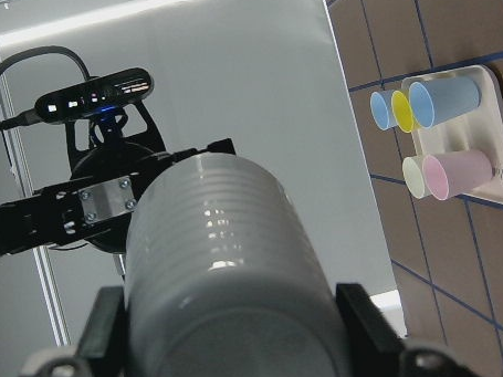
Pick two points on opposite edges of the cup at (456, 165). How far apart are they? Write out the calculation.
Actual span ≈ 6.5 cm
Opposite edges: (455, 151), (460, 192)
Span in pixels = √((460 − 455)² + (192 − 151)²) = 41 px
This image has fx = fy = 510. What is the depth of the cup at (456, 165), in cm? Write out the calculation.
Distance = focal length × actual span ÷ span in pixels = 510 × 6.5 ÷ 41 = 80.9 cm
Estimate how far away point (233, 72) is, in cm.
237.9
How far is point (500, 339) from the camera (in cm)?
92.8
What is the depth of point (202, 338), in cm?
12.2
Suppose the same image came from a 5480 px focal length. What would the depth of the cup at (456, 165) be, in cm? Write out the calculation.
Distance = focal length × actual span ÷ span in pixels = 5480 × 6.5 ÷ 41 = 868.8 cm
